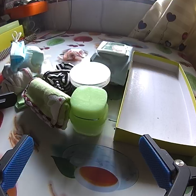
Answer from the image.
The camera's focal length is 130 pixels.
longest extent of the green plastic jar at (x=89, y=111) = 75mm
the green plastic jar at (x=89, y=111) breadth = 50mm
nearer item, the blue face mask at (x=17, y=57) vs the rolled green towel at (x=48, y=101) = the rolled green towel
